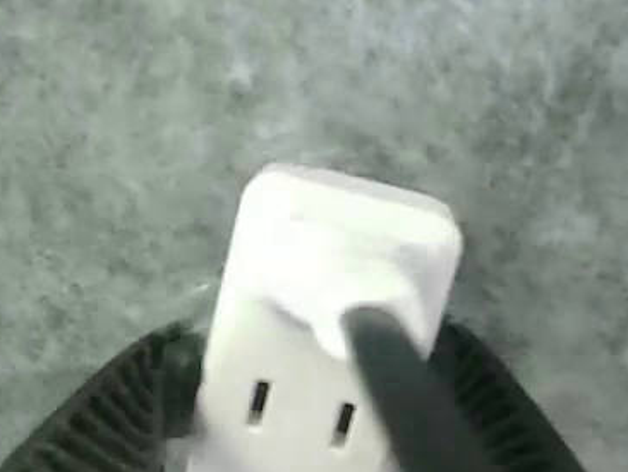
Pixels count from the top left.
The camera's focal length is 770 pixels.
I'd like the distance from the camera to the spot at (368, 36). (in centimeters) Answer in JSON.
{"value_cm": 11.3}
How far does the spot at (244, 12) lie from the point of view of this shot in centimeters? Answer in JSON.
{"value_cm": 11.4}
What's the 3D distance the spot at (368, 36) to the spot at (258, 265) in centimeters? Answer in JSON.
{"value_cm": 3.8}
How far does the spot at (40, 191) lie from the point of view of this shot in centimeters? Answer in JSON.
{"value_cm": 12.4}
